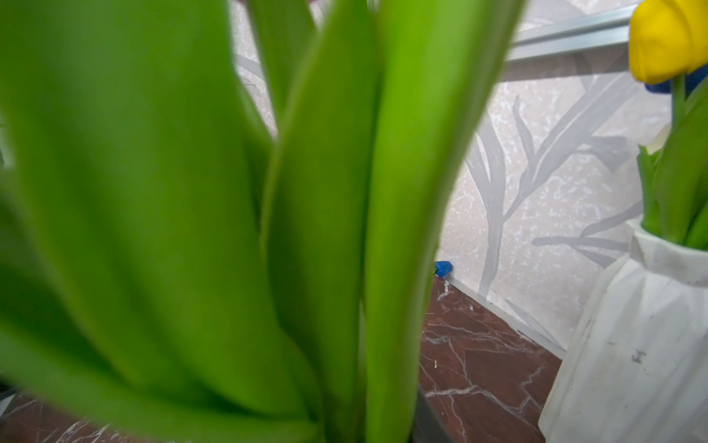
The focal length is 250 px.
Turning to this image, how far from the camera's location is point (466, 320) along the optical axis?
428 millimetres

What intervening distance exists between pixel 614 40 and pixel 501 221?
0.830 ft

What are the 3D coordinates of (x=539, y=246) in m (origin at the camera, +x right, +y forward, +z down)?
(0.309, 0.394, 0.034)

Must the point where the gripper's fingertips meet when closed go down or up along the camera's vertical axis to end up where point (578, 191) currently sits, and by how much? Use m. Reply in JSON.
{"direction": "up", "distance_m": 0.091}

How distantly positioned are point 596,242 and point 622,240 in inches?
0.97

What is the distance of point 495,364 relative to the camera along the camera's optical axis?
35.8 cm

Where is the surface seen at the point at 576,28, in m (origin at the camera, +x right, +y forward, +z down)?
(0.259, 0.278, -0.203)

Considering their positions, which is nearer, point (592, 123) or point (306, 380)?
point (306, 380)

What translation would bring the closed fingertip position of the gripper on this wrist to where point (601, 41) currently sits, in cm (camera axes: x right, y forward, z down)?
(27.1, 16.7, -22.9)

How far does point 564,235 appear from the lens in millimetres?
362

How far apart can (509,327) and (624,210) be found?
0.713 ft

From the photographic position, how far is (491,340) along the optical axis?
39.2 centimetres

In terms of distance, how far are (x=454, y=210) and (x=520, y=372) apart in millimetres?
283

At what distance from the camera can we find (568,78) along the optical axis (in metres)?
0.321

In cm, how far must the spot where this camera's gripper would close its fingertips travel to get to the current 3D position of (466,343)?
37.4

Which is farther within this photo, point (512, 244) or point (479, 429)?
point (512, 244)

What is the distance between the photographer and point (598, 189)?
320 millimetres

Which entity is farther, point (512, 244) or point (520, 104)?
point (512, 244)

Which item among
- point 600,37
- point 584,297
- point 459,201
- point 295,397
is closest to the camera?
point 295,397

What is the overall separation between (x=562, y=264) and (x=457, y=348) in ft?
0.644

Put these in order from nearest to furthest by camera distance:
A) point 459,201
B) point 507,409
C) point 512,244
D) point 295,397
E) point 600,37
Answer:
point 295,397 < point 600,37 < point 507,409 < point 512,244 < point 459,201

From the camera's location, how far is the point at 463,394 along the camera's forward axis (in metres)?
0.324

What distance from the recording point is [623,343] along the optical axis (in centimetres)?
18.9

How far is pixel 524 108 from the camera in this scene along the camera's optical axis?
0.372m

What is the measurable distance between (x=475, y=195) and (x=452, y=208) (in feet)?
0.203

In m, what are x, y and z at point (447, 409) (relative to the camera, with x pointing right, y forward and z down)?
(0.128, 0.308, 0.217)

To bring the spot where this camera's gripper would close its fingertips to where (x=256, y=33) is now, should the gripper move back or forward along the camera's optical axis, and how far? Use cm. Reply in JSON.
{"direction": "back", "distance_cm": 3.4}
